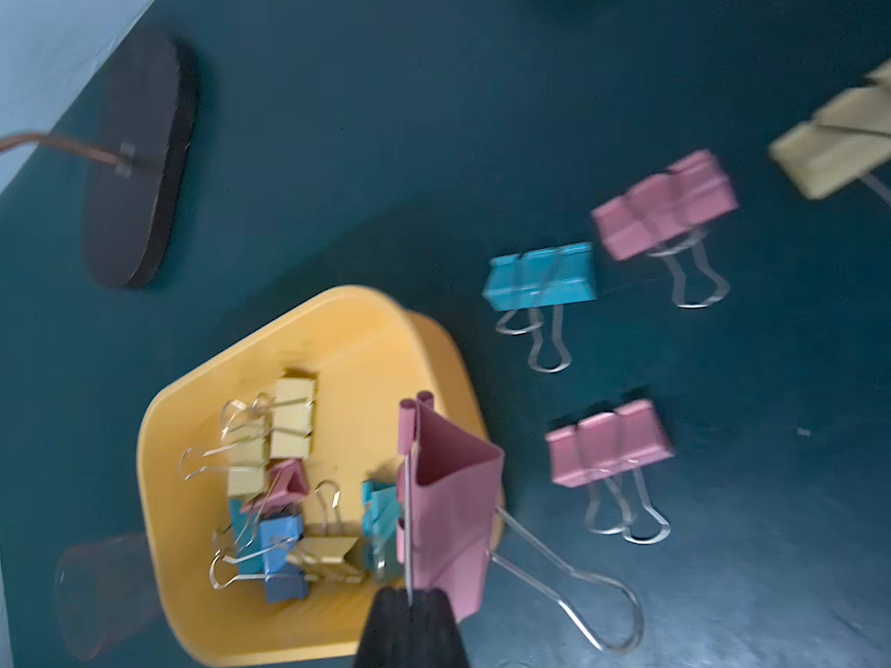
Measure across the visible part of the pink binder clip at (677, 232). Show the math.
Real span ≈ 6.1 cm
Endpoints: (647, 178), (716, 303)
Span in the image = √((716 - 647)² + (303 - 178)²) = 143 px
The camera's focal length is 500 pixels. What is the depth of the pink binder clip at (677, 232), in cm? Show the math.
Distance = focal length · real span / span in the image = 500 · 6.1 / 143 = 21.3 cm
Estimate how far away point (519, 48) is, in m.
0.275
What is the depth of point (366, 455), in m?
0.318
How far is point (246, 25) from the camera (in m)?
0.395
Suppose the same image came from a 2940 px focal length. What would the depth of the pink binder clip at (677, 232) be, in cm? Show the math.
Distance = focal length · real span / span in the image = 2940 · 6.1 / 143 = 125.4 cm
